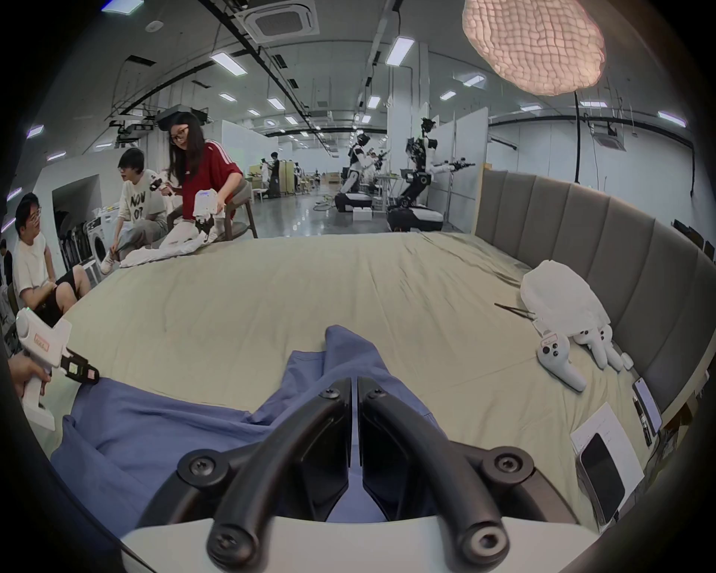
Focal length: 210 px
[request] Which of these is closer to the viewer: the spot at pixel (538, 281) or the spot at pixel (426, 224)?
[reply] spot at pixel (538, 281)
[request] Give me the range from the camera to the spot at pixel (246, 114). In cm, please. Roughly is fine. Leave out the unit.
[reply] 489
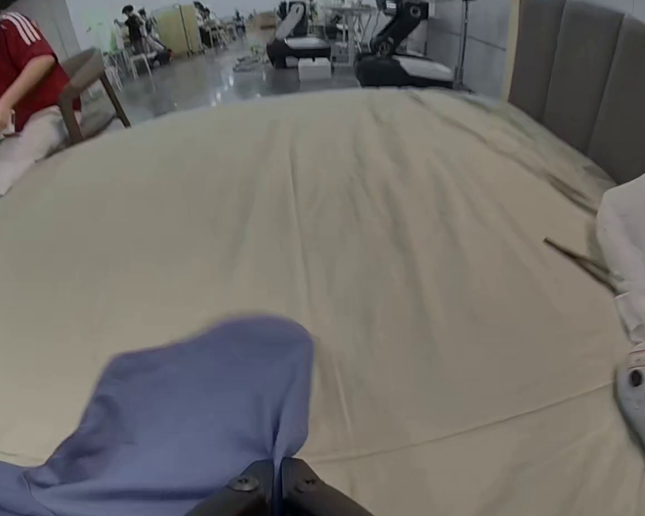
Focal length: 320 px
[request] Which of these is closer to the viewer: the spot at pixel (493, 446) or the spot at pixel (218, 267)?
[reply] spot at pixel (493, 446)
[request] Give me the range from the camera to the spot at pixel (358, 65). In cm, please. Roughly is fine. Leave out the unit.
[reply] 210
